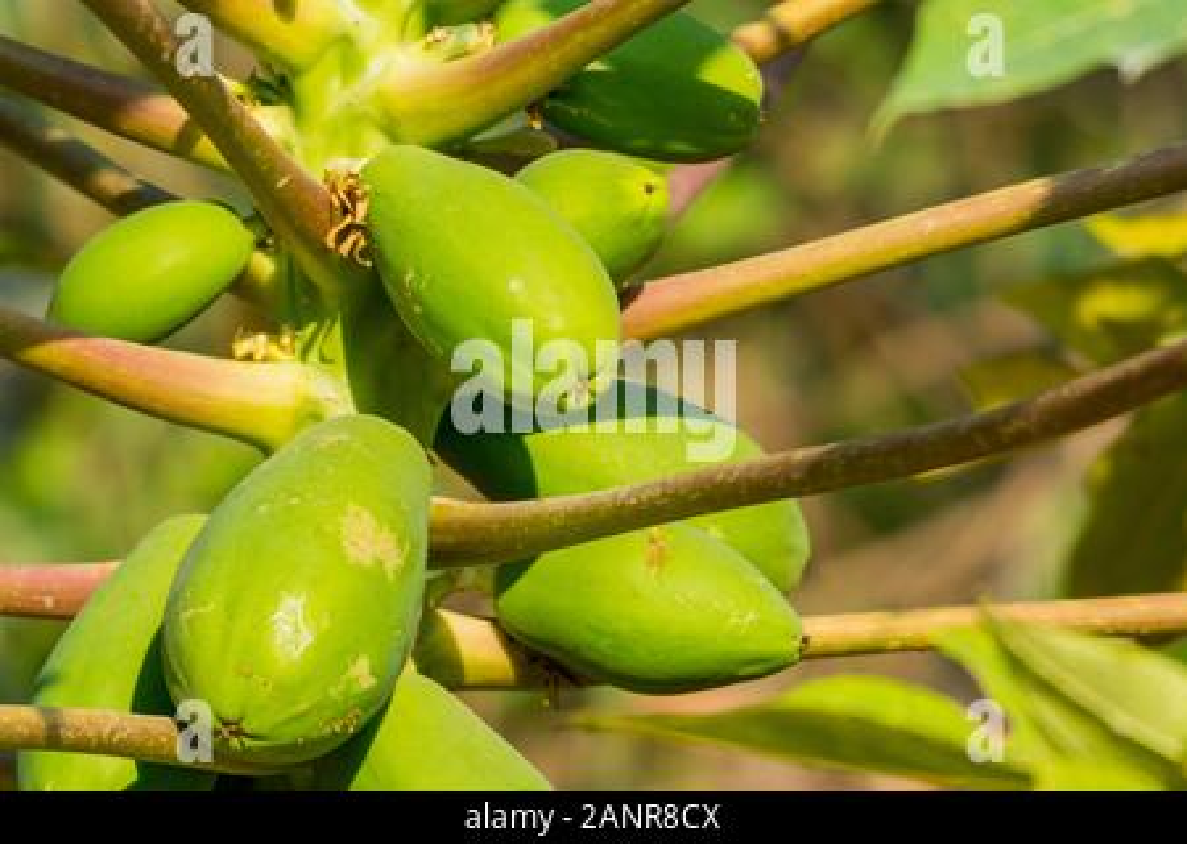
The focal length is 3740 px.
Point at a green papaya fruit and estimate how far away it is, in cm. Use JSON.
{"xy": [634, 460], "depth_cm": 162.5}
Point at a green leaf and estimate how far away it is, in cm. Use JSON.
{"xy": [845, 729], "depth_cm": 166.7}
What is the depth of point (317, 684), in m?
1.429
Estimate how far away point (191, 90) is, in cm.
149.5
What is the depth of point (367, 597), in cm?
144.9
